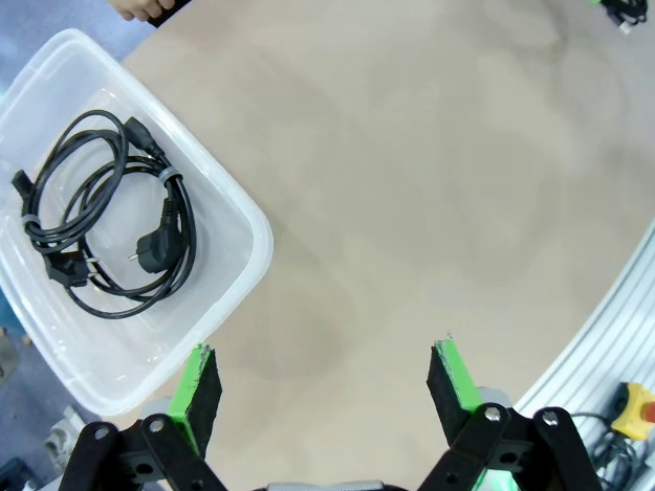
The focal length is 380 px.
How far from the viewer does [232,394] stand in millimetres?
347

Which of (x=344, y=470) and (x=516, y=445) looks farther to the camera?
(x=344, y=470)

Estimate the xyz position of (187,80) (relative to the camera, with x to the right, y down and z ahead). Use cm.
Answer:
(-15.7, -18.6, 37.8)

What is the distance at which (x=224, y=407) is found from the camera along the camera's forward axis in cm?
34.6

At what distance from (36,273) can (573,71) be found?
0.64 meters

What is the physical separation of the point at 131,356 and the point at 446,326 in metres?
0.32

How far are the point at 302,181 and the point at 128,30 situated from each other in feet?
5.39

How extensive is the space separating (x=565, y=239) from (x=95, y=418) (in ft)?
5.28

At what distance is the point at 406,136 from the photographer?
1.192 ft

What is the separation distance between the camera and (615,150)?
35.5 centimetres

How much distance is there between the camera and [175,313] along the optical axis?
0.35 metres

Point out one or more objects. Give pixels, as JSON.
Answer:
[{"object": "clear tub", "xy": [259, 241]}]

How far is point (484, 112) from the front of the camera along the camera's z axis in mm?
363

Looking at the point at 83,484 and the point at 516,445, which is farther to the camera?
the point at 516,445

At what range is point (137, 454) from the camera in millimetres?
84

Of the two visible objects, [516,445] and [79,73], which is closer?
[516,445]

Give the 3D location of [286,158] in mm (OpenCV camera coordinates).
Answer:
(-40, -86, 365)

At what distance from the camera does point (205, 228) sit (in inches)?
14.12
